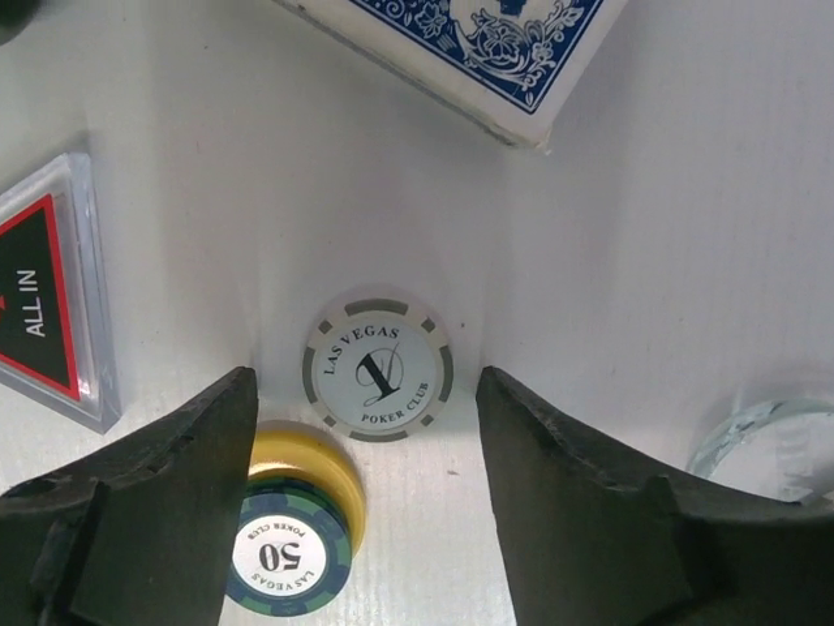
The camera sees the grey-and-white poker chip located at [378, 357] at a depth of 0.152 metres.
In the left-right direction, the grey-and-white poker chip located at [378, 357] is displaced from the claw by 0.003 metres to the right.
